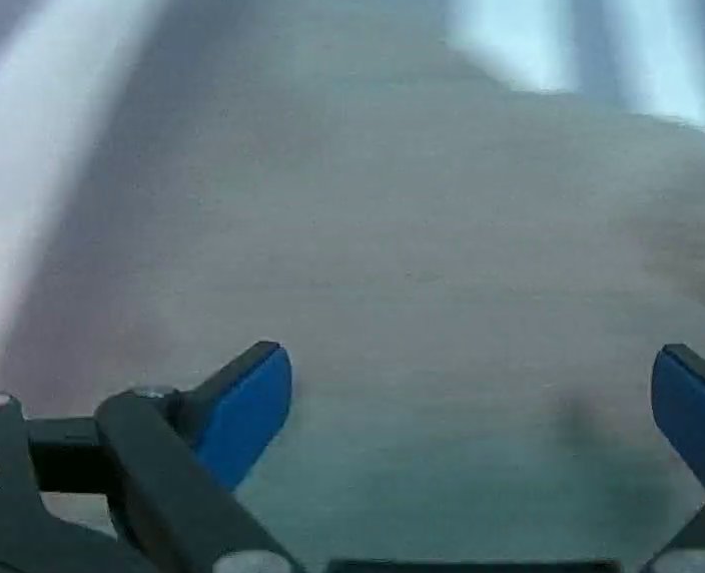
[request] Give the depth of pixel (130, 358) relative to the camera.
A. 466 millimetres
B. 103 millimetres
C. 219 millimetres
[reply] C. 219 millimetres
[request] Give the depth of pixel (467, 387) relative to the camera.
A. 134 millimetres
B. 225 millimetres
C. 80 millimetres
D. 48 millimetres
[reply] B. 225 millimetres
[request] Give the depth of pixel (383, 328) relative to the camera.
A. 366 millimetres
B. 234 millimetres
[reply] B. 234 millimetres
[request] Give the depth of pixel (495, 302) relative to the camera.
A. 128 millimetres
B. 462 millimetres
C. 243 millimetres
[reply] C. 243 millimetres
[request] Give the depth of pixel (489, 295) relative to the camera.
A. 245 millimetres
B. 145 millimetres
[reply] A. 245 millimetres
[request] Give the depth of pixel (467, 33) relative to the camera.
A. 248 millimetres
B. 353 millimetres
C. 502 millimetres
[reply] B. 353 millimetres
